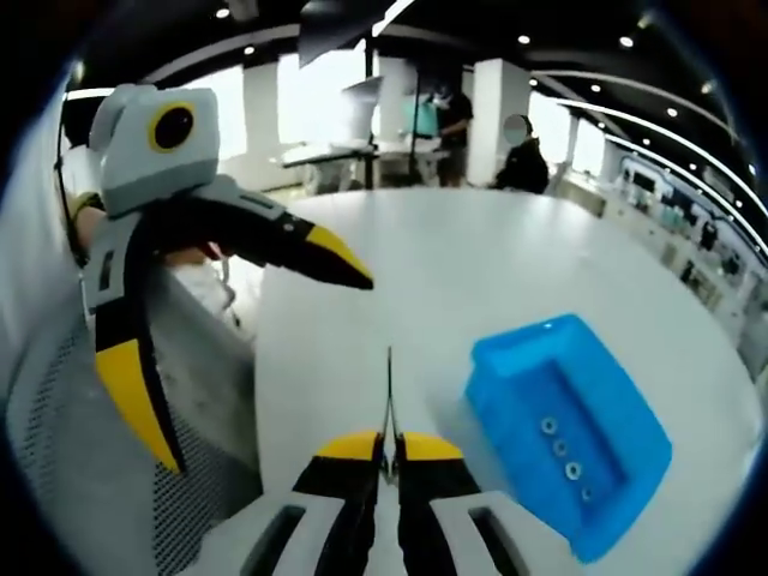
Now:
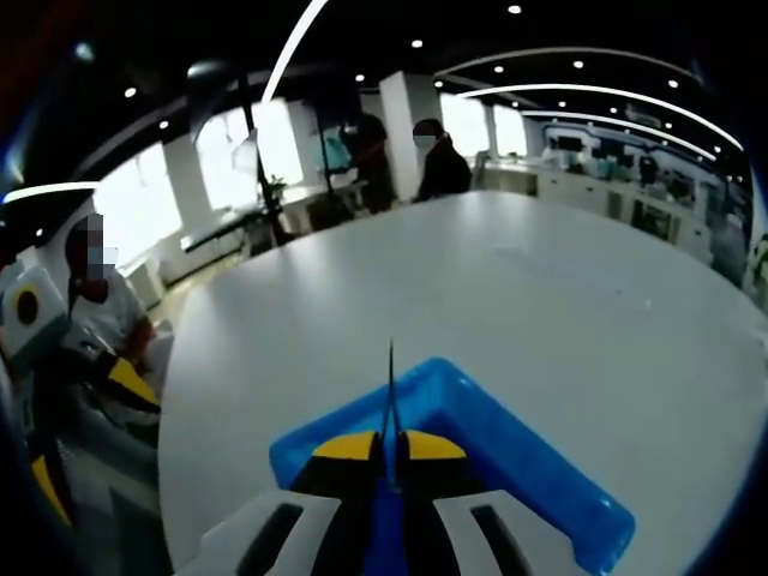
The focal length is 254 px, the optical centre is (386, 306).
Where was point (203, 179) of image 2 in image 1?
[279, 110]
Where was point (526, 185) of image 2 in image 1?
[594, 207]
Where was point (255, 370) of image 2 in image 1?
[381, 290]
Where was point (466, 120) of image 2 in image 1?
[552, 125]
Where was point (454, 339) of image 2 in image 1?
[552, 312]
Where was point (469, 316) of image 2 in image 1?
[562, 299]
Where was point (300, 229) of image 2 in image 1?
[372, 181]
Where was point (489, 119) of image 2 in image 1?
[572, 130]
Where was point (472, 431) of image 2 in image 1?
[575, 375]
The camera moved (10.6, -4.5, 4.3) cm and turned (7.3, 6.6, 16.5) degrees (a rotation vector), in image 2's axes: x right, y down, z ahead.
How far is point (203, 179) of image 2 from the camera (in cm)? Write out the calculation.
Same point in image 1: (279, 110)
Lens distortion: too large to triangulate
Depth by eye ≈ 252.2 cm
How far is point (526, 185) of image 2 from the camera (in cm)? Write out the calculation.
Same point in image 1: (594, 207)
Lens distortion: too large to triangulate
Depth by eye ≈ 234.8 cm
